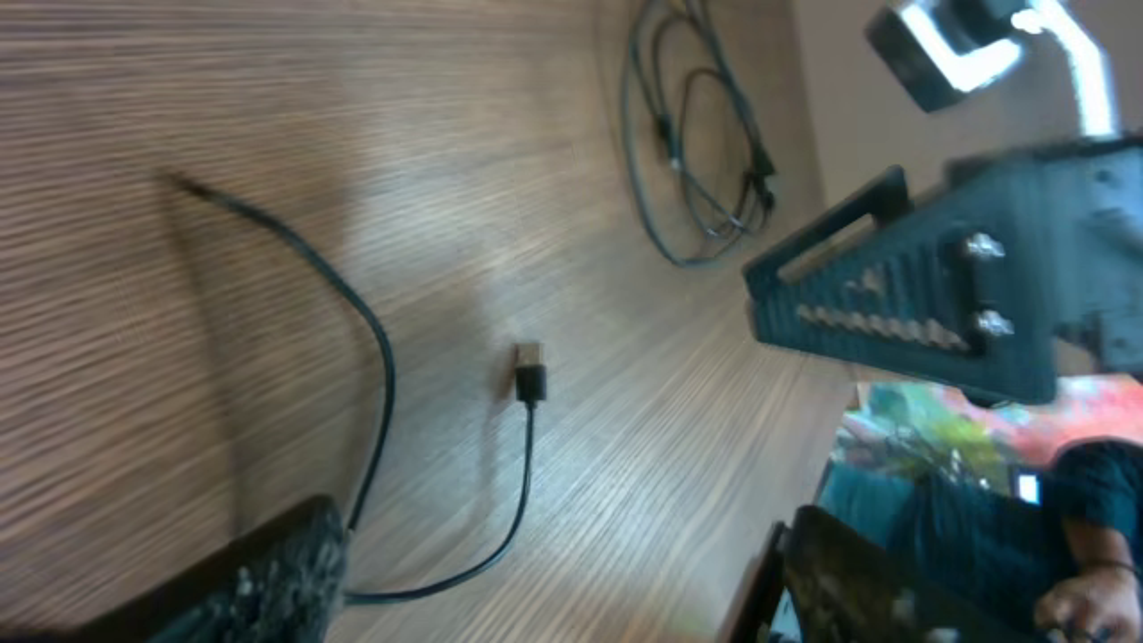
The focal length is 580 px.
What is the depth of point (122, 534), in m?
0.152
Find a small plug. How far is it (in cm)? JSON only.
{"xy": [529, 350], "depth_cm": 28.4}
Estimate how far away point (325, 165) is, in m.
0.206
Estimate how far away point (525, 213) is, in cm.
29.0
